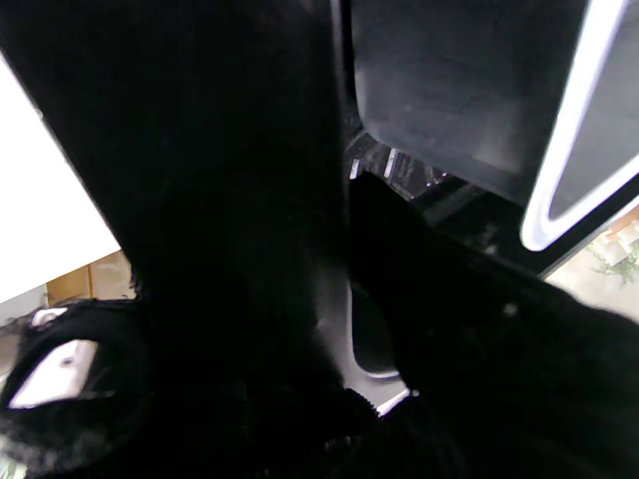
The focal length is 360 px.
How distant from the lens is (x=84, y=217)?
383 mm

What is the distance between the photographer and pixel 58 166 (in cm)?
30.8

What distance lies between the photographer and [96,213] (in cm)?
39.0

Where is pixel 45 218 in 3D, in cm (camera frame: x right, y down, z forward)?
(-28.8, -2.2, 35.2)

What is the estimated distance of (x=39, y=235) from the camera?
1.207ft

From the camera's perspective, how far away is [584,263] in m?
0.851

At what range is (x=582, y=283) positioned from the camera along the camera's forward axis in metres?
0.823

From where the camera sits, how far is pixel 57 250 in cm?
40.5

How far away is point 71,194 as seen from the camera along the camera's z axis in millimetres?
345

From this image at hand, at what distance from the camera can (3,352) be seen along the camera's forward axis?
58.2cm

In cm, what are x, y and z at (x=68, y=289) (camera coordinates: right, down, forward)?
(-46.5, 9.3, 62.5)
